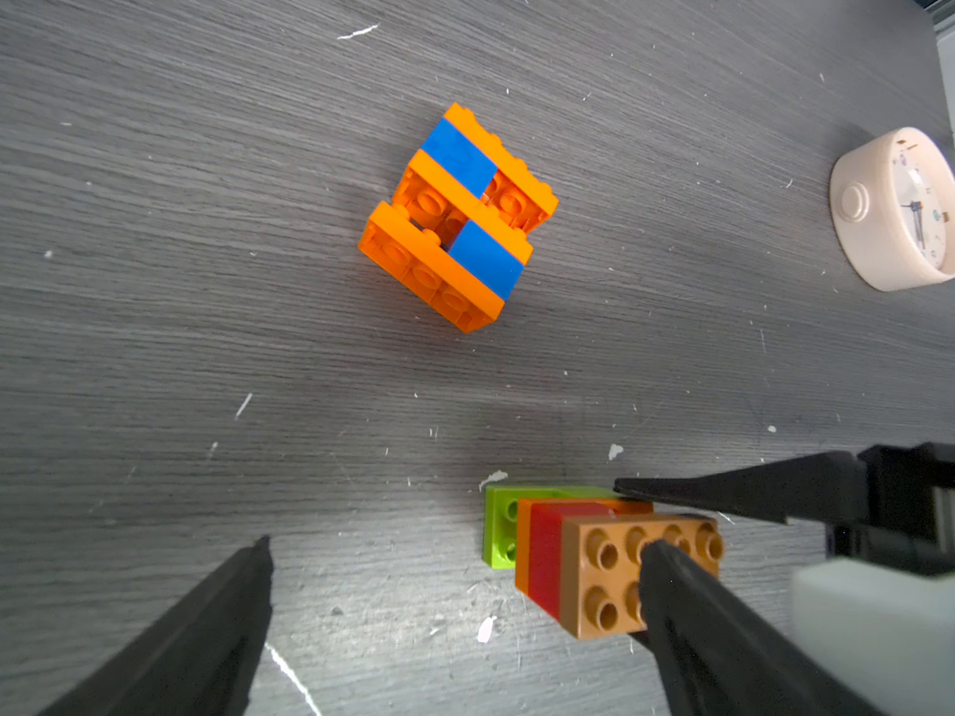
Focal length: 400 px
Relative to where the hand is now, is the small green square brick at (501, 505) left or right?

For the small green square brick at (501, 505), it's right.

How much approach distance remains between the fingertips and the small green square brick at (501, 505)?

About 67 millimeters.

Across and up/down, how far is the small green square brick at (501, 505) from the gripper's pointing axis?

Aligning the claw with the small green square brick at (501, 505) in gripper coordinates takes 25 millimeters to the right and 52 millimeters down.

